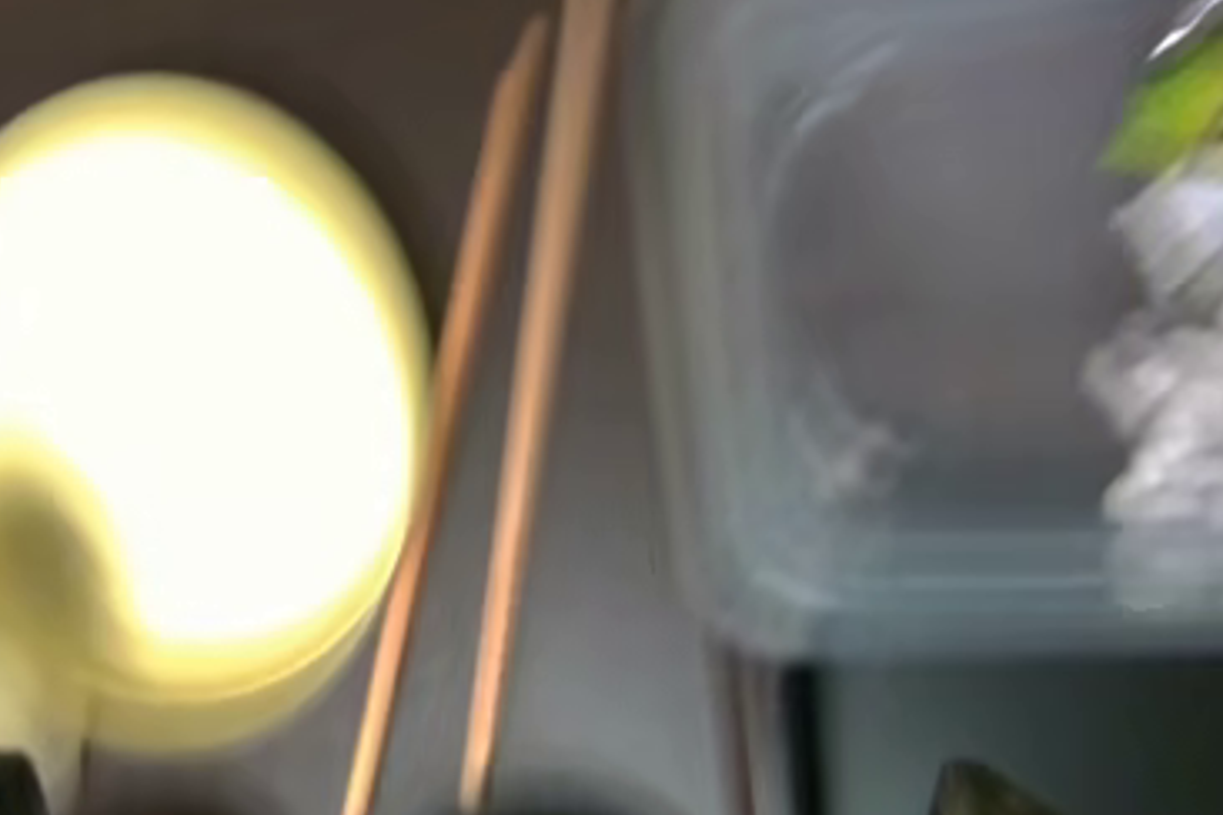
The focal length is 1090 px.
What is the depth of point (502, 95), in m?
0.294
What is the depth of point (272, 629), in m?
0.327
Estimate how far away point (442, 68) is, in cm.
29.9
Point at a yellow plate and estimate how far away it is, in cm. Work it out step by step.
Location: (158, 392)
Endpoints: (101, 741), (210, 85)
Span in pixels = sqrt((210 - 101)^2 + (741 - 85)^2) = 665 px
Real span ≈ 20.9 cm
Distance from the camera = focal length * real span / span in pixels = 1090 * 20.9 / 665 = 34.3 cm
